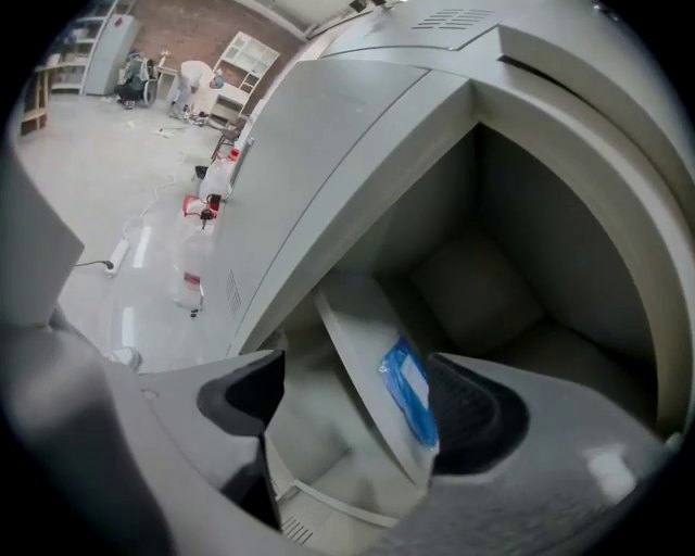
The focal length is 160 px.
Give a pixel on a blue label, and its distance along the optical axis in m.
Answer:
(412, 392), 0.148 m

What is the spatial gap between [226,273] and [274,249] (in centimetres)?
18.3

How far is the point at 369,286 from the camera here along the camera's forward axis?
276mm

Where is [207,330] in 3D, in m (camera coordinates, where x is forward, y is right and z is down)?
(0.409, -0.449, 0.180)

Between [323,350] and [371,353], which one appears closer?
[371,353]

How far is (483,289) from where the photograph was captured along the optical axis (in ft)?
1.176

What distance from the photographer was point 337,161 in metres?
0.101

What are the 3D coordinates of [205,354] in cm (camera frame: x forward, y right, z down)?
(48.0, -56.2, 31.6)

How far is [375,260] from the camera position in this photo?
0.273m

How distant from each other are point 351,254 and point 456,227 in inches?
12.92

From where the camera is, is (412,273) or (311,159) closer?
(311,159)

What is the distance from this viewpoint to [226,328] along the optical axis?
276mm

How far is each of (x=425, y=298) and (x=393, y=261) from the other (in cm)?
20.4

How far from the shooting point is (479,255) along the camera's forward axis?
36.9cm

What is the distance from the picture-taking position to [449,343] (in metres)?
0.374

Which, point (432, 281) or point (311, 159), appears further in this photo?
point (432, 281)

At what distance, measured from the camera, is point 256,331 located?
19.4cm

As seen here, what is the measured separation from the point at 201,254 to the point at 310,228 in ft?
1.827
